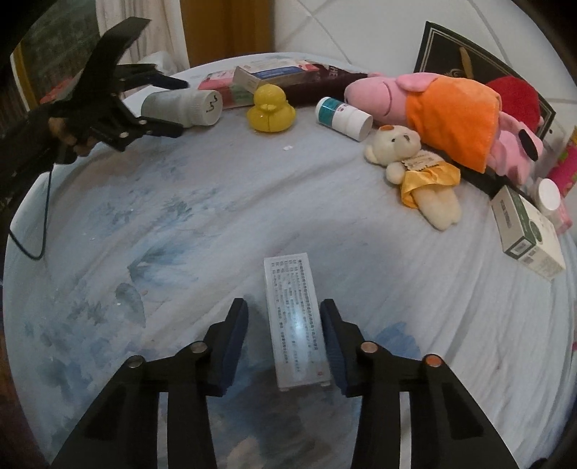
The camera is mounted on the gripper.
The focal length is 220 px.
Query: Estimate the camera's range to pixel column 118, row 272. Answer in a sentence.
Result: The distance between the camera and pixel column 118, row 272 comes out to 5.3 in.
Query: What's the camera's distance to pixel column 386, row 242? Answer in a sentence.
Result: Pixel column 386, row 242 has a depth from the camera of 5.8 in.
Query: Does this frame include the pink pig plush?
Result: Yep
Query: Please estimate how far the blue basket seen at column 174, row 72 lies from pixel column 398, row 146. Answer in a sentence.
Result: I'd need a view that shows the blue basket, and this one doesn't.
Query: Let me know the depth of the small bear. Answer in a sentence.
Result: The small bear lies at roughly 6.1 in from the camera.
